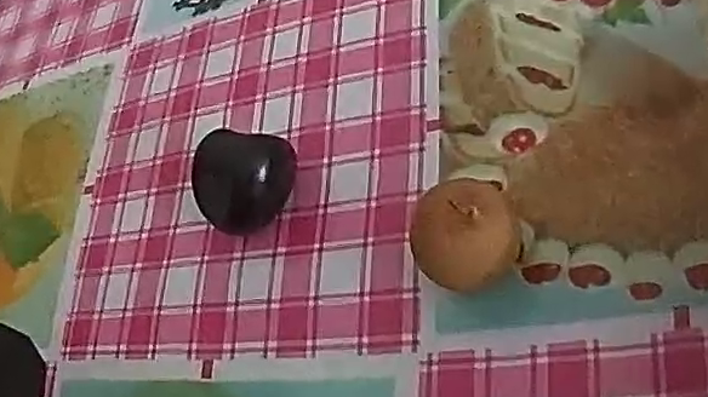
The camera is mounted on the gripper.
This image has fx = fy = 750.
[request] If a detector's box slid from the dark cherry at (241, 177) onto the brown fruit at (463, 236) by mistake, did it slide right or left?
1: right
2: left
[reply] 1
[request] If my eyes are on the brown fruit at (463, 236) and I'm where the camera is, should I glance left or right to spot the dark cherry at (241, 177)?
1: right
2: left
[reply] 2
